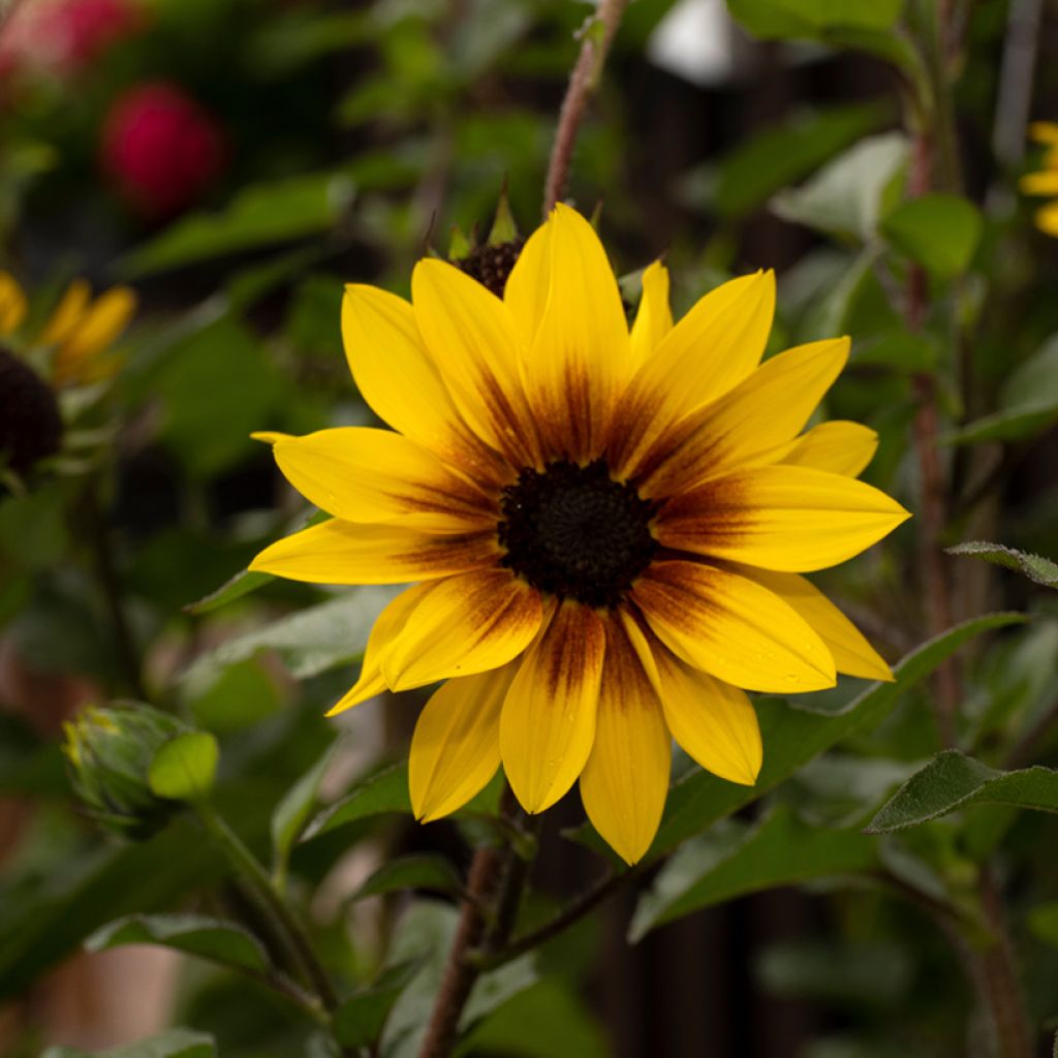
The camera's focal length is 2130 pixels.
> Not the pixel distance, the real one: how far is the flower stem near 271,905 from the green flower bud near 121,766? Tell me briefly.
About 4.0 centimetres.
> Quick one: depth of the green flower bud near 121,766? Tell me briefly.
39.2 centimetres or so.
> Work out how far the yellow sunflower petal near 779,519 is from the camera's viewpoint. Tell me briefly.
Its depth is about 33.7 centimetres.
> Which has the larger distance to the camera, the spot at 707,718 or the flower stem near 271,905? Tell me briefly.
It's the flower stem near 271,905.
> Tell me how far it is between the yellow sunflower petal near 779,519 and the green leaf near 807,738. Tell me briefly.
Somewhere around 5.6 centimetres.
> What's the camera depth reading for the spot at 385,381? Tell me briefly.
I'd say 34.4 centimetres.
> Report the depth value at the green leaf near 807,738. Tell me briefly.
Around 37.6 centimetres.
